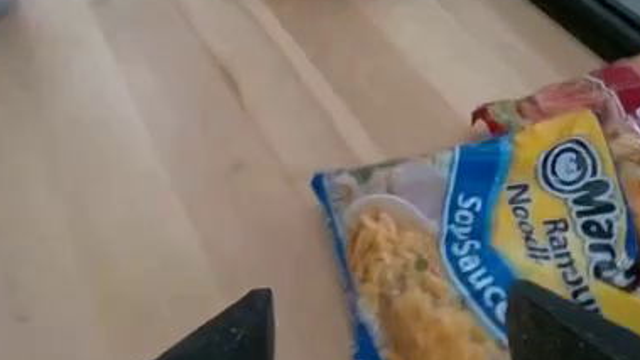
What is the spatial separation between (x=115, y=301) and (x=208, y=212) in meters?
0.053

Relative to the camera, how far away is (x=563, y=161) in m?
0.205

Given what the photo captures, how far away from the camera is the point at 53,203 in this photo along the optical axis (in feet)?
0.799

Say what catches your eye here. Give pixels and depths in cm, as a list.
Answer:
- blue-and-yellow Maruchan packet [468,293]: 17.8 cm

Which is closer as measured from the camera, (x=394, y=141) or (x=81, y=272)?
(x=81, y=272)

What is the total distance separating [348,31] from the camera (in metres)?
0.323

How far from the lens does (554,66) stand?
1.002ft

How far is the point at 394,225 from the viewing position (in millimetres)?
196

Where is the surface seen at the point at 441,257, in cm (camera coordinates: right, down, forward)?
(4.2, 2.7, 18.7)

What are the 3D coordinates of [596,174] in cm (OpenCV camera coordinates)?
(10.3, -0.2, 20.2)

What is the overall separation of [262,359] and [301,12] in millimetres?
273

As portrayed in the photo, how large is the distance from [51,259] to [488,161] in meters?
0.180

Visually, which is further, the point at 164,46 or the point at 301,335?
the point at 164,46

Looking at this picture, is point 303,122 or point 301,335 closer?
point 301,335

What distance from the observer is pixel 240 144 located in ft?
0.875

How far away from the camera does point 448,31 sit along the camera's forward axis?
32.4 centimetres

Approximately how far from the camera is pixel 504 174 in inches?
8.06
